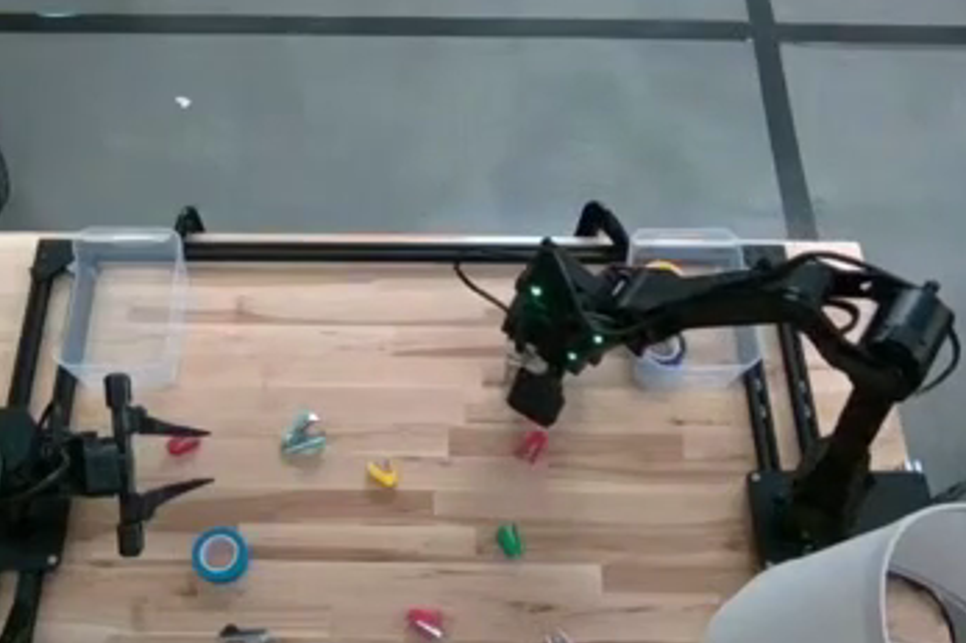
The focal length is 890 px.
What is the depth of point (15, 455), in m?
0.78
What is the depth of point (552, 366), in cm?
104.2
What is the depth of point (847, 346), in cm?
70.5
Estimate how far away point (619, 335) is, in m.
0.89
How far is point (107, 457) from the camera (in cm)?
81.8
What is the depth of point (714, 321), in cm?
82.1
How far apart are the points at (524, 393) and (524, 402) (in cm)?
1.0
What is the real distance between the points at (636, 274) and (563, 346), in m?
0.13
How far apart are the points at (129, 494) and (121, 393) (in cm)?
10.4
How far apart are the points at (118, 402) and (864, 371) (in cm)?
66.7
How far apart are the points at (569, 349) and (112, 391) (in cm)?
49.3
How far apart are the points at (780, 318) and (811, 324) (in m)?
0.03
